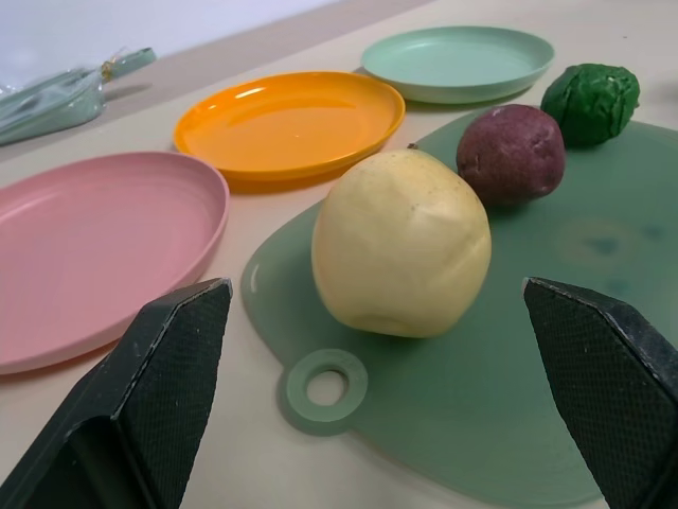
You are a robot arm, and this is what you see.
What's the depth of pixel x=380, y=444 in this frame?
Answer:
154 mm
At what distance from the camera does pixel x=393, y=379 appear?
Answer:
173 mm
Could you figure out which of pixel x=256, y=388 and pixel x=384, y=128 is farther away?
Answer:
pixel x=384, y=128
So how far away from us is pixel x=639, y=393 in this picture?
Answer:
63 mm
